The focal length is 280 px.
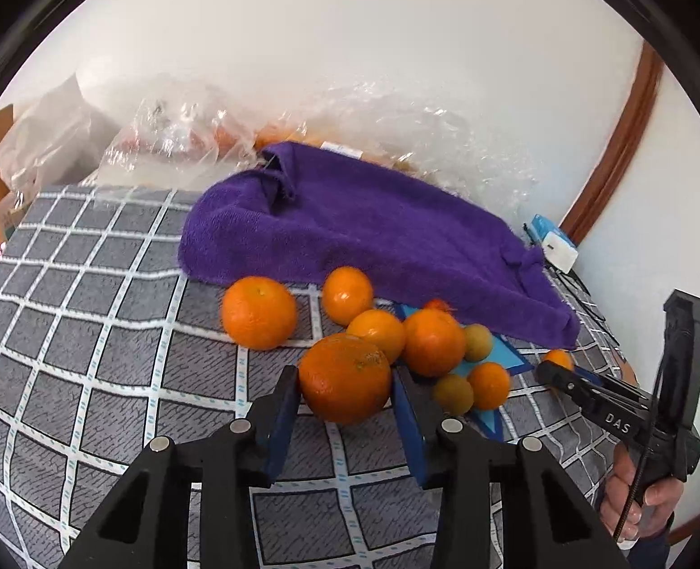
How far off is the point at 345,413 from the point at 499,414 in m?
0.122

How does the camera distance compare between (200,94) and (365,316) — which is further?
(200,94)

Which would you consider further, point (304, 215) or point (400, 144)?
point (400, 144)

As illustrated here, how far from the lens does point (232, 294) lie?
0.127 m

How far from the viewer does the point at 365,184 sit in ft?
1.082

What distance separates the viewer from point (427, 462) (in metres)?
0.064

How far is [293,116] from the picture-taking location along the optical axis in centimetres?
33.3

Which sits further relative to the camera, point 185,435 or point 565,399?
point 565,399

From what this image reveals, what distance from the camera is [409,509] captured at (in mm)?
93

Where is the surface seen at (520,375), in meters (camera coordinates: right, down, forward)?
(0.143, 0.073, 0.190)

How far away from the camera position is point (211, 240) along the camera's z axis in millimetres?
148

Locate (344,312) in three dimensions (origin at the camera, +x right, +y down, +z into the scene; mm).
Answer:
(-3, 16, 156)

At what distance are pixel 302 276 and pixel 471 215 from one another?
29.2 centimetres

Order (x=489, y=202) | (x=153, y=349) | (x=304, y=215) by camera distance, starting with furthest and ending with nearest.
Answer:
(x=489, y=202) → (x=304, y=215) → (x=153, y=349)

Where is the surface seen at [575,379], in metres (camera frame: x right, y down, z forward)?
(0.172, 0.069, 0.150)

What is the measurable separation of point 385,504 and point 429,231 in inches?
10.84

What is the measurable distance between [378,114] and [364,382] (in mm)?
407

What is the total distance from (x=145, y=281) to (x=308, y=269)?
10.7cm

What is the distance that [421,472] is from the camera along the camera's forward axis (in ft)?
0.206

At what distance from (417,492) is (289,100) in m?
0.493

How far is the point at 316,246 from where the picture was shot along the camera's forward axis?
16.8 centimetres

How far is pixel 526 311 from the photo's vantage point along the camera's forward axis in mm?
208

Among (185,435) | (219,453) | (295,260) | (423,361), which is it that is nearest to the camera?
(219,453)
